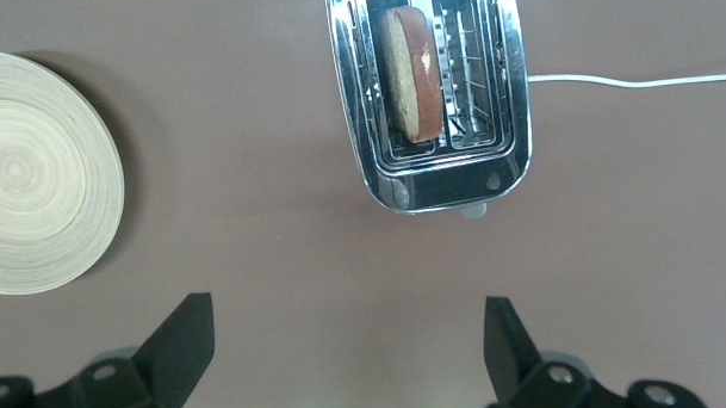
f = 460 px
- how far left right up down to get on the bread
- 1.2 in right; 4.0 in up
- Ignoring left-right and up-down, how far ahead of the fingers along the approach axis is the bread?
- 7.0 in
